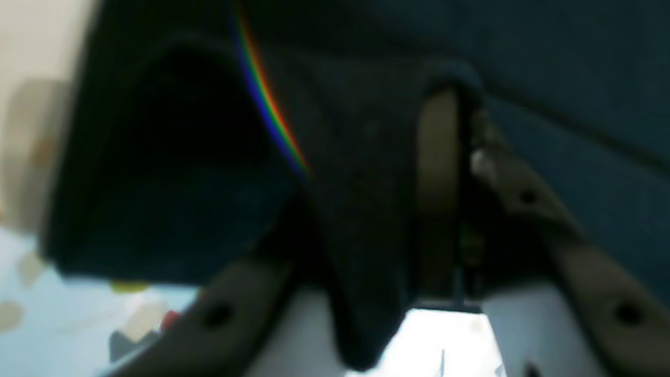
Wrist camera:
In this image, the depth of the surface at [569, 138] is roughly 0.186 meters.
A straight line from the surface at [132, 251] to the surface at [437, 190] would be 0.080 meters long.
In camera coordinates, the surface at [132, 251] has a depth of 0.138 meters.
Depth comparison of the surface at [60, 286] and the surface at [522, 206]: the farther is the surface at [60, 286].
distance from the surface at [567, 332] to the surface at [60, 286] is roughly 0.124 meters
